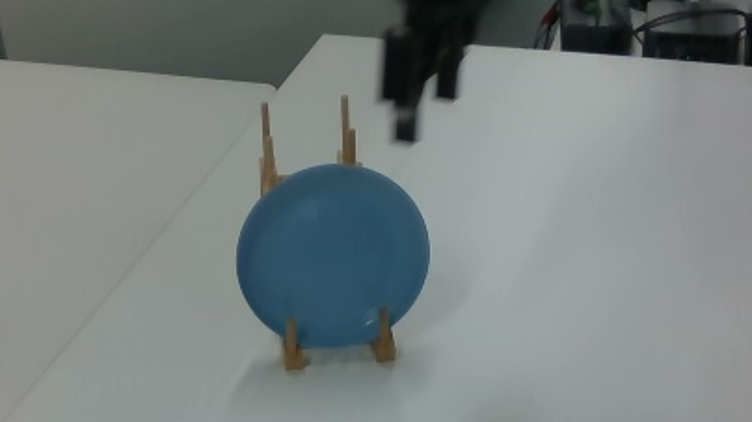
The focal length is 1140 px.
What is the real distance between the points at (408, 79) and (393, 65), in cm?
1.6
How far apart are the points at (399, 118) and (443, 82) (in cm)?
10.0
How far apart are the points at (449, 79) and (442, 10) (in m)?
0.098
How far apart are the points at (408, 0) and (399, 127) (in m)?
0.102
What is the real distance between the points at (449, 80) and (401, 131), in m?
0.098
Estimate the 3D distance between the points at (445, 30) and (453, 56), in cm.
8.2
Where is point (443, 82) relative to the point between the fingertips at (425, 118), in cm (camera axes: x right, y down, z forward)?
2.0, -3.6, 2.1
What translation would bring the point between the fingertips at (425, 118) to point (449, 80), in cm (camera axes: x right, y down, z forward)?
2.4, -3.6, 1.8
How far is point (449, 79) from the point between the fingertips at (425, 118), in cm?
4.8
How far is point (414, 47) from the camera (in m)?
0.880
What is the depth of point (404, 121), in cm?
93.4
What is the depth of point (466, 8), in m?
0.975
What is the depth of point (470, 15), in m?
0.978
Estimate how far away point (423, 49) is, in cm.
91.4
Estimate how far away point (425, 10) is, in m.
0.891
